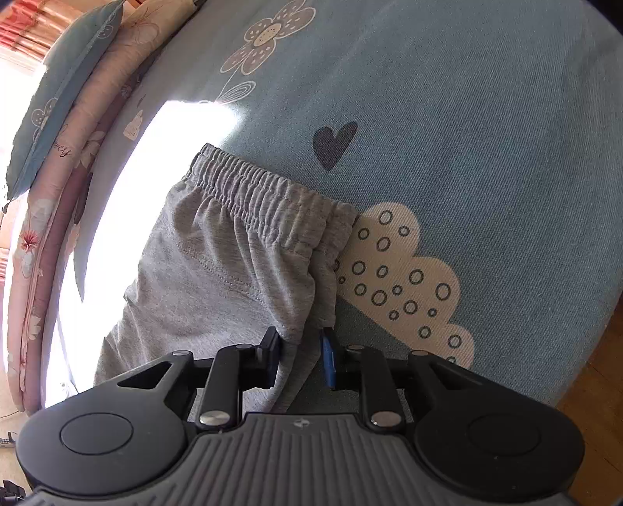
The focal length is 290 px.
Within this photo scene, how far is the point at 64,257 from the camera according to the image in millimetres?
657

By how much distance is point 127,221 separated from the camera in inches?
14.81

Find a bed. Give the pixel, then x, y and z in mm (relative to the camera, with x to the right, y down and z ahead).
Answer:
(467, 97), at (112, -117, 152)

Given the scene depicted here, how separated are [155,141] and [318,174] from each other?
0.340 meters

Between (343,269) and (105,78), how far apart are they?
0.860 m

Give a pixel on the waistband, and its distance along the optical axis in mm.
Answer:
(256, 194), 164 mm

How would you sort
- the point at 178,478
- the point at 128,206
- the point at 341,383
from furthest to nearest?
the point at 128,206 → the point at 341,383 → the point at 178,478

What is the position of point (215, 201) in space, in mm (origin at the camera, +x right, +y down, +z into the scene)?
(-61, -44, 187)

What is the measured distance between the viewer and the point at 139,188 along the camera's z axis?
377mm

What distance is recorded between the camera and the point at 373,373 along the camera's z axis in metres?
0.080

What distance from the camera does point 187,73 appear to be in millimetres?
413

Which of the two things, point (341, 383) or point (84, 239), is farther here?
point (84, 239)

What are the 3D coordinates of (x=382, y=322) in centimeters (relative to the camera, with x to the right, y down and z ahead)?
(4.4, 3.2, 16.0)

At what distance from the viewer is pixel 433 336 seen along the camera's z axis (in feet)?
0.471

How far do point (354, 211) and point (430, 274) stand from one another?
6.1 cm

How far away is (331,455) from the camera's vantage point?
47 millimetres

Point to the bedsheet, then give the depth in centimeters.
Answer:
[467, 116], 15.1 centimeters

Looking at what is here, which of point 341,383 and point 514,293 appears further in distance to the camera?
point 514,293

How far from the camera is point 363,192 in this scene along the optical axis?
0.183 m

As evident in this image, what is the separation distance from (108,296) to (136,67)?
66.7 cm
